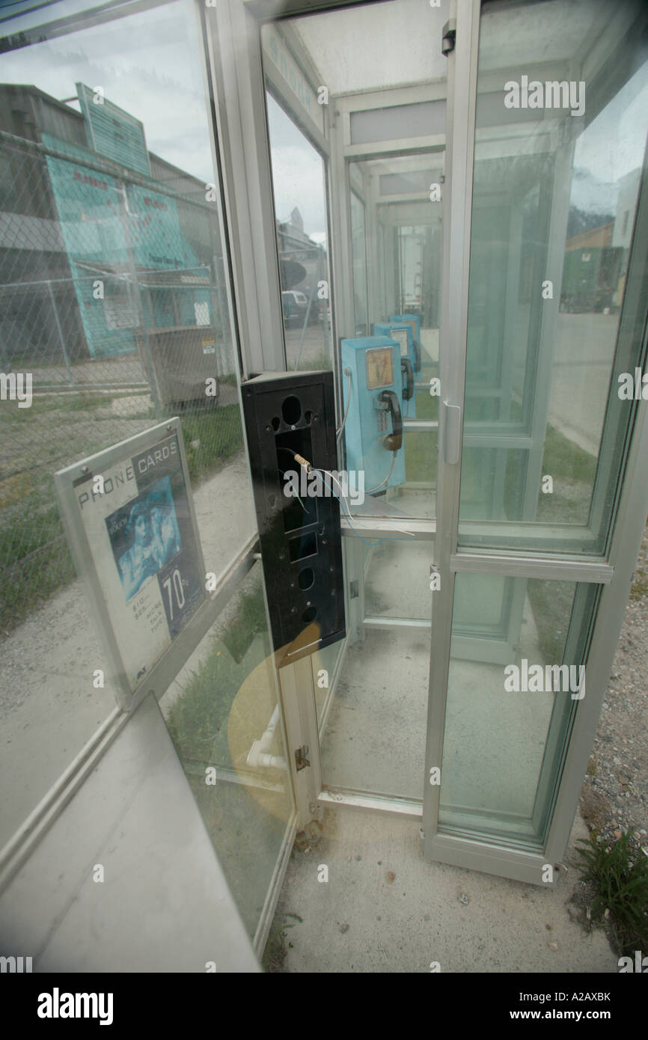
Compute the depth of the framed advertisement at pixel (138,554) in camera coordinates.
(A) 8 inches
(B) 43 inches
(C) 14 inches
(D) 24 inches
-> B
